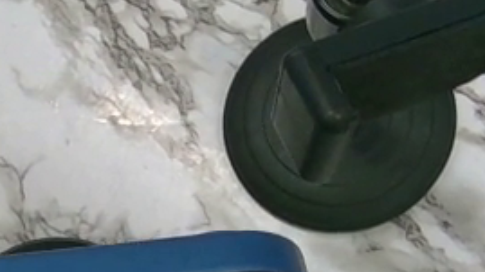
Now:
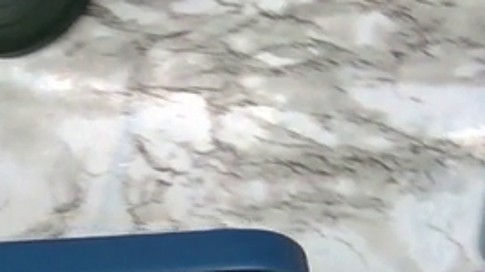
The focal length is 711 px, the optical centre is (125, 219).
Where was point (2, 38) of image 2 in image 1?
[302, 210]
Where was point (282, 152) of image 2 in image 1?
out of view
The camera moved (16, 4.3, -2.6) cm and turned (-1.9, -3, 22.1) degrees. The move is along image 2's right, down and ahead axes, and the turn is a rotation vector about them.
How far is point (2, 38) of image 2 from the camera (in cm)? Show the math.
In image 1: (302, 210)
Lens distortion: small
Corrected for the turn = (302, 210) rotated by (1.9, 3, -22.1) degrees = (320, 112)
Parallax in x = 320 − 2 = 318 px
Pixels from centre = 320 − 125 = 195 px
Depth = (focal length × move right − pixels from centre × move ahead) ÷ parallax = (711 × 16 − 195 × (-2.6)) ÷ 318 = (11376 − (-507)) ÷ 318 = 11883 ÷ 318 = 37.4 cm
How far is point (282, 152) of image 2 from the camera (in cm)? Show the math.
In image 1: out of view, so can't triangulate
Estimated depth ≈ 34.1 cm
